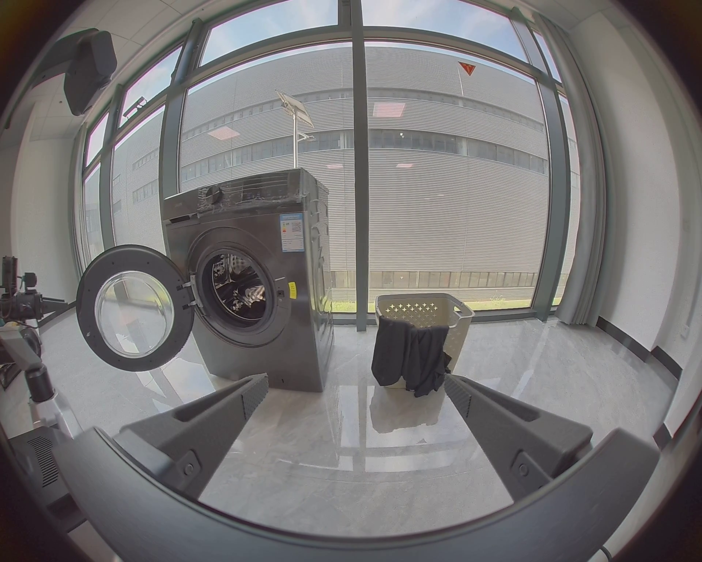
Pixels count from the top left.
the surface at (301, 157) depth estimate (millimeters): 1017
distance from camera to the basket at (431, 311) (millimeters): 895
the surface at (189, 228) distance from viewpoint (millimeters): 532
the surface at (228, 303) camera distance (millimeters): 736
